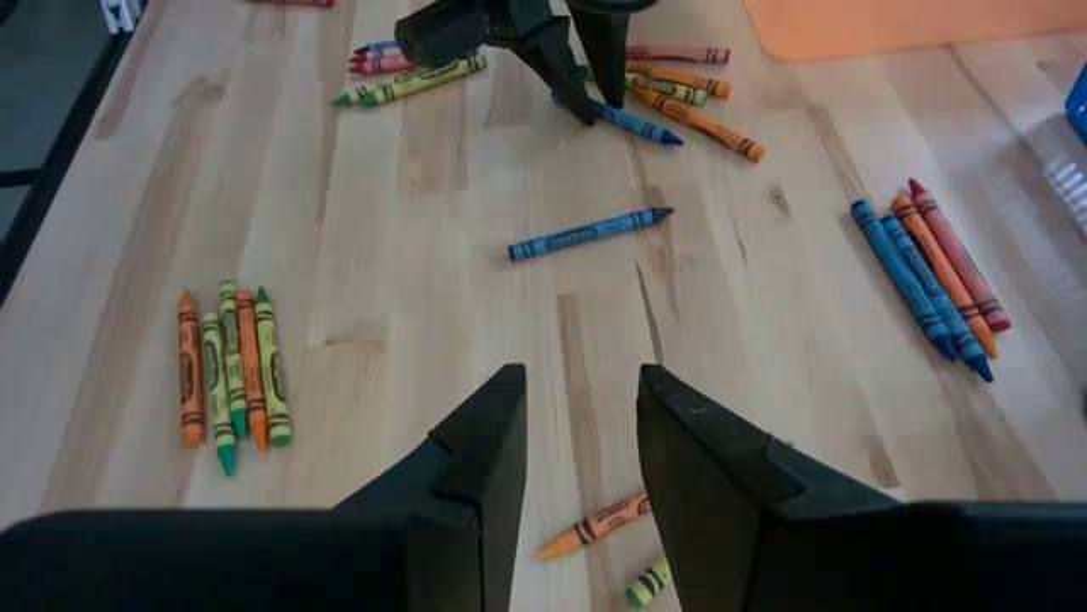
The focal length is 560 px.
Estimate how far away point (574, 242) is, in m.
0.295
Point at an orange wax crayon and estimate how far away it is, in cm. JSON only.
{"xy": [187, 306], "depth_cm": 29.5}
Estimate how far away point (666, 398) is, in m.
0.090
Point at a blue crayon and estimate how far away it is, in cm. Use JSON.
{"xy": [938, 334], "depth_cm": 24.7}
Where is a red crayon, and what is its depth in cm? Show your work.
Pixel: (934, 218)
Endpoints: (909, 180), (1004, 329)
Apparent span = √((1004 - 909)² + (329 - 180)²) = 177 px
Physical span ≈ 8.9 cm
Depth = focal length × physical span / apparent span = 560 × 8.9 / 177 = 28.2 cm
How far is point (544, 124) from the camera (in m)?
0.346
